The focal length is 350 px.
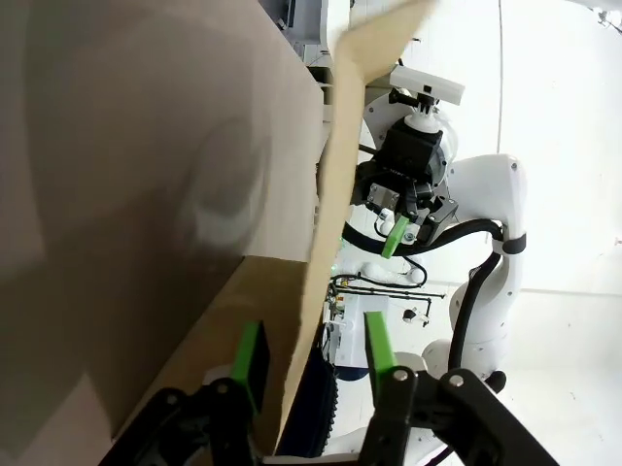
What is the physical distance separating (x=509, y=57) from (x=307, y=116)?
4168mm

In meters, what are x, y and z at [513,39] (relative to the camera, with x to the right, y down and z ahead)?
(2.461, -2.426, 3.297)

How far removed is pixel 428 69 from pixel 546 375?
4442mm

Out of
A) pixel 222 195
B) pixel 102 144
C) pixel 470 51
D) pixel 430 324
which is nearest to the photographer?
pixel 102 144

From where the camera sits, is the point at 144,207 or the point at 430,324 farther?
the point at 430,324

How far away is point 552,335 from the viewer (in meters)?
4.015

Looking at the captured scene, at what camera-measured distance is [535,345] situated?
410.8cm

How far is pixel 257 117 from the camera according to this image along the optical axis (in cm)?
33.4

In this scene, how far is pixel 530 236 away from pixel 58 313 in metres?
4.686

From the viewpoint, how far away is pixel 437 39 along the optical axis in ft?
11.637

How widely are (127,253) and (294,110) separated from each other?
1.272ft

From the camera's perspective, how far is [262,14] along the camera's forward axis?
29.9 cm

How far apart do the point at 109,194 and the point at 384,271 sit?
241.1cm

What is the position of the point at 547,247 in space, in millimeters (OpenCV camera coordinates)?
(3015, 111, 3796)

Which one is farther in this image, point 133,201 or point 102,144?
point 133,201

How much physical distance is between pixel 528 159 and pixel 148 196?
4494 mm

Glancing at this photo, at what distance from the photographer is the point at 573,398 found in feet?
11.202

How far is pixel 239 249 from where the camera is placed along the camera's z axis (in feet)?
1.110

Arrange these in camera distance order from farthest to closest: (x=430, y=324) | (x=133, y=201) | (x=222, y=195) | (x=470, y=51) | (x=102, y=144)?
(x=470, y=51), (x=430, y=324), (x=222, y=195), (x=133, y=201), (x=102, y=144)

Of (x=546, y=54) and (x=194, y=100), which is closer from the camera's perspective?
(x=194, y=100)

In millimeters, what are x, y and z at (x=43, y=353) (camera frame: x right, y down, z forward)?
(-108, 46, 107)

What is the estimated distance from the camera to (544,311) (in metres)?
3.981

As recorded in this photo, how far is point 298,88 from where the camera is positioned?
50.1 centimetres
